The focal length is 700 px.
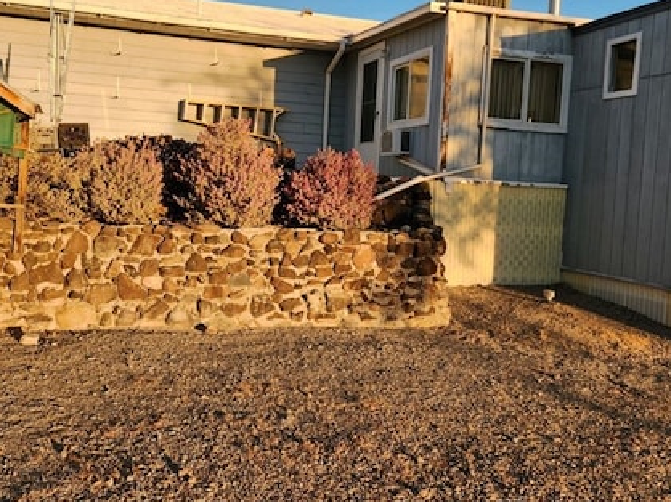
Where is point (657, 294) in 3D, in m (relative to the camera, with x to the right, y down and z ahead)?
(4.21, 0.56, 9.38)

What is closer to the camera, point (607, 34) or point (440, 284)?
point (440, 284)

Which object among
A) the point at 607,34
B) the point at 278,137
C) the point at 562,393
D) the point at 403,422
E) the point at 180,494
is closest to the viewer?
the point at 180,494

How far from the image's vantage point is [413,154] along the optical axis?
11.4m

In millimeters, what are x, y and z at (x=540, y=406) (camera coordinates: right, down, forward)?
(1693, 1287, 5936)

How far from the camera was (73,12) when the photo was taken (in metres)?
10.9

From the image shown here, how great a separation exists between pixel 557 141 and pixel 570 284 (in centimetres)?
228

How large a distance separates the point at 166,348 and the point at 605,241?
671 centimetres

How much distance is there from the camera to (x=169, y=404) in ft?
17.5

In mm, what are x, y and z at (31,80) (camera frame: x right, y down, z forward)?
(-5041, -2819, 11291)

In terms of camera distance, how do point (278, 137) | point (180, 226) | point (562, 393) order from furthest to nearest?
point (278, 137)
point (180, 226)
point (562, 393)

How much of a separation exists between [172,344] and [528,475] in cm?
378

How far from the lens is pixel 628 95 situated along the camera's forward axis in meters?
9.96

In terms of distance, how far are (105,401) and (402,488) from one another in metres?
2.41

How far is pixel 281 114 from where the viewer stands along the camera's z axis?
12.9m

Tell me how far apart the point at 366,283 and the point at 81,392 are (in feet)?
12.2

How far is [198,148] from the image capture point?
8.21 m

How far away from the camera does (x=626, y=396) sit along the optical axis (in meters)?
6.45

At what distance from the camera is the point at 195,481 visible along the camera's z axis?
4112 millimetres

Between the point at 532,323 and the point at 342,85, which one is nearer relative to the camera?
the point at 532,323

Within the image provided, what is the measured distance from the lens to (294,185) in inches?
328

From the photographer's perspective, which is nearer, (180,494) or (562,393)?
(180,494)

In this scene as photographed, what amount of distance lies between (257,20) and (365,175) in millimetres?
6157
